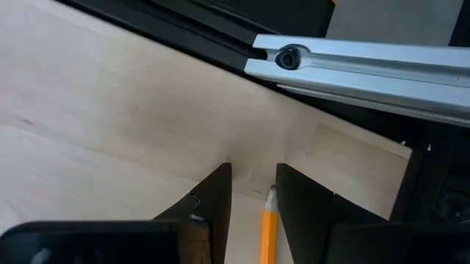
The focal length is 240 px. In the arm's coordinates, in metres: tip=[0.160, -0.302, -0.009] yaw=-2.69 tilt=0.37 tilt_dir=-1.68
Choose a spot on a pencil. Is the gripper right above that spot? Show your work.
Pencil: pixel (269, 213)
Going straight down, the gripper lands at: (254, 172)
Error right in the image ~ 0.007 m
Error up in the image ~ -0.021 m
Image right, in the arm's axes = (cos(yaw), sin(yaw)) = (cos(-2.69), sin(-2.69)) = (-0.900, -0.436)
Image up, in the arm's axes = (-sin(yaw), cos(yaw)) = (0.436, -0.900)
Move = error right * image right + error up * image up = 0.007 * (-0.900, -0.436) + (-0.021) * (0.436, -0.900) = (-0.015, 0.016) m
Target = tip + move = (0.160, -0.302) + (-0.015, 0.016) = (0.145, -0.286) m
Distance to move = sqrt((-0.015)**2 + 0.016**2) = 0.022 m
Lined up (within 0.02 m)? 0.022 >= 0.02, so no
